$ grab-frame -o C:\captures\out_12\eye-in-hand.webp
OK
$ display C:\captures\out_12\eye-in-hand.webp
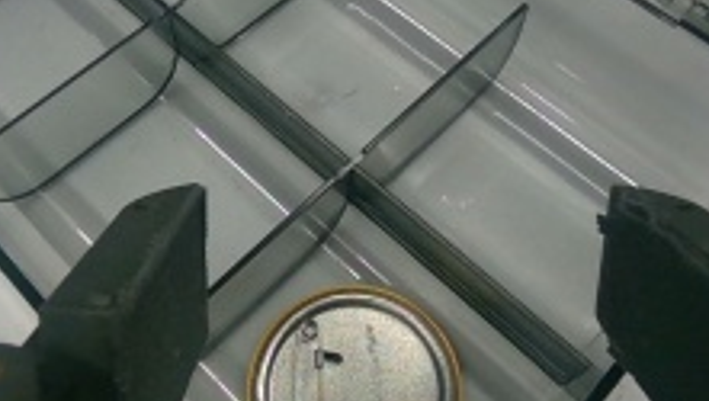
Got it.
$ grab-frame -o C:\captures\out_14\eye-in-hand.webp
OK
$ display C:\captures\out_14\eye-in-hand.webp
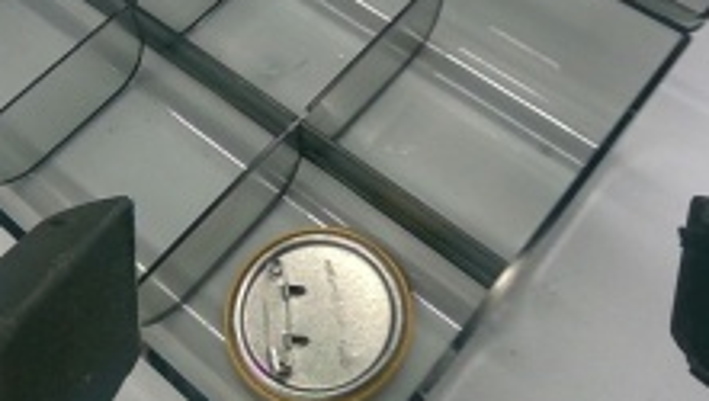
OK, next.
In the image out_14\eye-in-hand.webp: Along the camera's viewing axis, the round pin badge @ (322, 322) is 16.1 cm out.
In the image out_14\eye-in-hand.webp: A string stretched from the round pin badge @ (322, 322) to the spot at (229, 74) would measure 6.8 cm.
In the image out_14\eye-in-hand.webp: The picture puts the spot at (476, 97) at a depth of 19.2 cm.
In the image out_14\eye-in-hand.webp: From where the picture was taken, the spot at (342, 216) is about 17.6 cm away.
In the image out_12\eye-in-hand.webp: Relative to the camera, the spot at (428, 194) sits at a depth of 16.5 cm.
